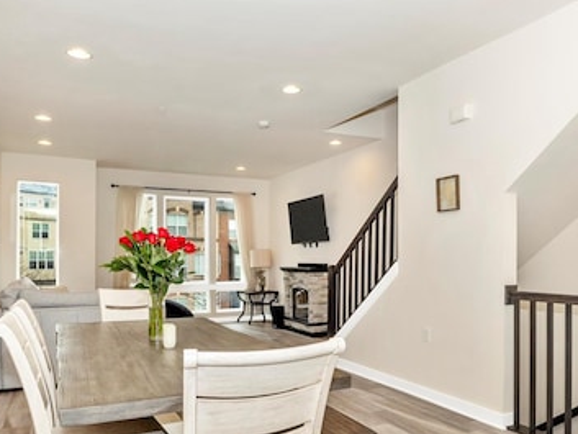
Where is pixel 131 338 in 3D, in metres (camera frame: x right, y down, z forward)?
(-0.77, 0.60, 2.34)

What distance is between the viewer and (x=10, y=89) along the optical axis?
4368 millimetres

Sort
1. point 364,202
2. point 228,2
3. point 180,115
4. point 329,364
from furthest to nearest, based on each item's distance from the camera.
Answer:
point 364,202 > point 180,115 > point 228,2 > point 329,364

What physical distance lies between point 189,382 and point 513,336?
2.82 metres

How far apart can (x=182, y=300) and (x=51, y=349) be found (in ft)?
14.4

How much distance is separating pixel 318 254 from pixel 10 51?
5.04m

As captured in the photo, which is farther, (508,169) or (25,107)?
(25,107)

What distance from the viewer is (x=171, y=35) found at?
11.1ft

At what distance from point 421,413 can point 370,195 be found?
11.6 ft

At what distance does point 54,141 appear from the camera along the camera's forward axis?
6.27m

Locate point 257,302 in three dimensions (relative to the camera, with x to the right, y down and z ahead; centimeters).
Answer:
(-55, 154, 854)

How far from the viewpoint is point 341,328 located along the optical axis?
18.0 ft

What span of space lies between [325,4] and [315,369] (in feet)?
7.69

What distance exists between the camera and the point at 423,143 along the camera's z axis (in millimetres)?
4079

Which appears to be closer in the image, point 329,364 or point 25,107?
point 329,364

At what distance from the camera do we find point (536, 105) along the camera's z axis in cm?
319

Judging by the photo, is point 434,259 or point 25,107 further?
point 25,107

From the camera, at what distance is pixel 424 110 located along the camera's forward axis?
13.4 ft

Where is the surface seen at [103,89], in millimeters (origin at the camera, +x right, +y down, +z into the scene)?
(-1591, -1068, 4391)

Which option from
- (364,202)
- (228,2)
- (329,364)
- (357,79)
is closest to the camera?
(329,364)

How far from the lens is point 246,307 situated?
8.84m

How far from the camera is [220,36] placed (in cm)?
339

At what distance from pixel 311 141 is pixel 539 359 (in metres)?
3.71
